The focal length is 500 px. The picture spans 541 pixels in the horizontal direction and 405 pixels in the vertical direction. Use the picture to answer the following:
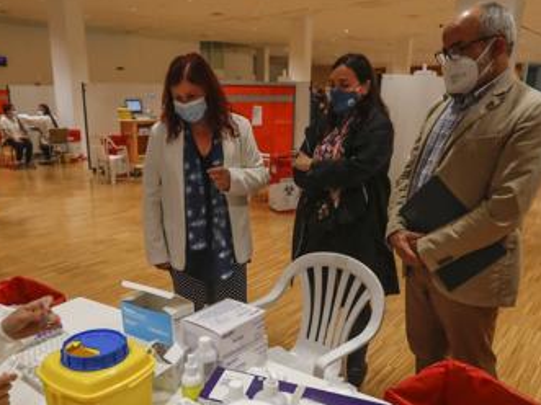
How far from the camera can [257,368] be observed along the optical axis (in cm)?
125

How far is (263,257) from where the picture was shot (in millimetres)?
4572

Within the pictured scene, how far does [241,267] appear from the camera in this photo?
7.18ft

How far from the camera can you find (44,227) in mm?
5279

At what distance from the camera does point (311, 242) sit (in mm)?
2165

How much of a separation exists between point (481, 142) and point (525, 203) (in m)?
0.22

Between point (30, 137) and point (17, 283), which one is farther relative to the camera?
point (30, 137)

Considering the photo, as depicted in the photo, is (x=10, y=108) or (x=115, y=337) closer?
(x=115, y=337)

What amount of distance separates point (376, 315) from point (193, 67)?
111 centimetres

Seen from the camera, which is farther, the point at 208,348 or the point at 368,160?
the point at 368,160

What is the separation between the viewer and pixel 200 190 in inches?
79.7

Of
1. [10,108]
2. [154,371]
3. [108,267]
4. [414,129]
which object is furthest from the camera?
[10,108]

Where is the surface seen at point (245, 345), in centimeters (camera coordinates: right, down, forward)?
(-6, 36, 124)

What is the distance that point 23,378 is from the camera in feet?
3.91

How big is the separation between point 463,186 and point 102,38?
52.4 ft

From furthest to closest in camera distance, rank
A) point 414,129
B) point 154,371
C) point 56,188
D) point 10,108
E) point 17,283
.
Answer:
1. point 10,108
2. point 56,188
3. point 414,129
4. point 17,283
5. point 154,371

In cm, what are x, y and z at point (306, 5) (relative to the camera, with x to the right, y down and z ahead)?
(75, -430, 1157)

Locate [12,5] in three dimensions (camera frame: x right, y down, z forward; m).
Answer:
(-5.74, -4.34, 11.09)

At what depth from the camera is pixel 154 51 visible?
17469 millimetres

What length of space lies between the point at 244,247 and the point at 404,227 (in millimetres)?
667

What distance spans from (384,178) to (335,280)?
48cm

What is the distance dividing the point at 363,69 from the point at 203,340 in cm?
129

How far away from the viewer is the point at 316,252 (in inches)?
80.3
